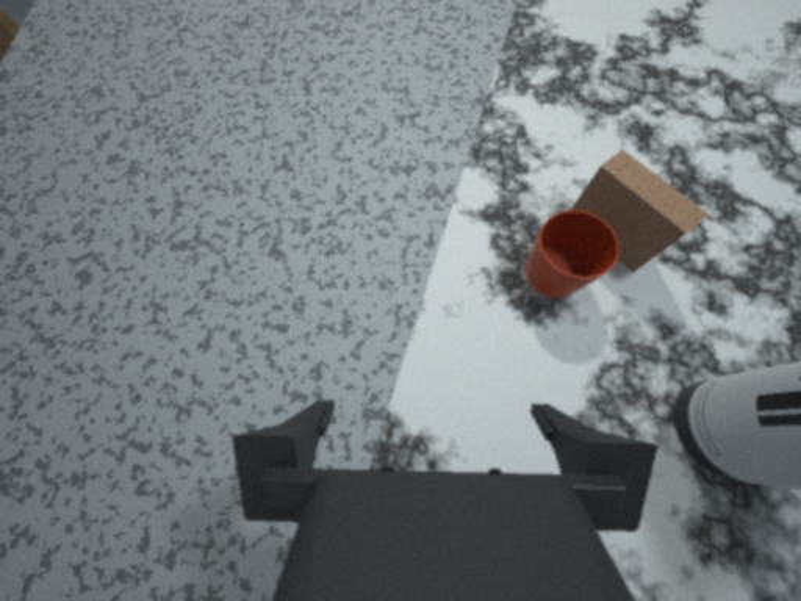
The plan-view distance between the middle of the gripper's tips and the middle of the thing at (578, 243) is 15.1 centimetres.
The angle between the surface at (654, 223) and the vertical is 0°.
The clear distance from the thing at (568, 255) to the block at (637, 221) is 2.3 centimetres.
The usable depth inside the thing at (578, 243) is 4.4 centimetres.
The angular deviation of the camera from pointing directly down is 21°.
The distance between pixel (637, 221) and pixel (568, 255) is 5.1 centimetres.
